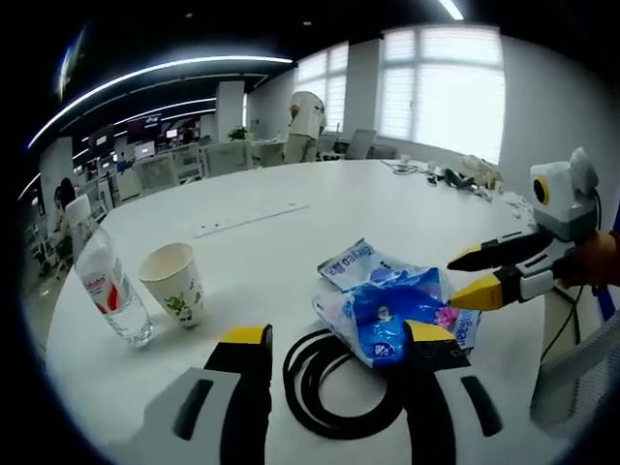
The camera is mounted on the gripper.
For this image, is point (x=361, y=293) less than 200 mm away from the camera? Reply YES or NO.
YES
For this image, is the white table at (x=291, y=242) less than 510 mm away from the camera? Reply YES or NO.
YES
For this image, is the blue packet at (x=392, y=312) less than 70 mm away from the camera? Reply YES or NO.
NO
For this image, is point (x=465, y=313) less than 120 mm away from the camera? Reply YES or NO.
NO
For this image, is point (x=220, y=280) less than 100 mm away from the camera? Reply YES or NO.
NO
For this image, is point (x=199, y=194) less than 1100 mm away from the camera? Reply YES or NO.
YES
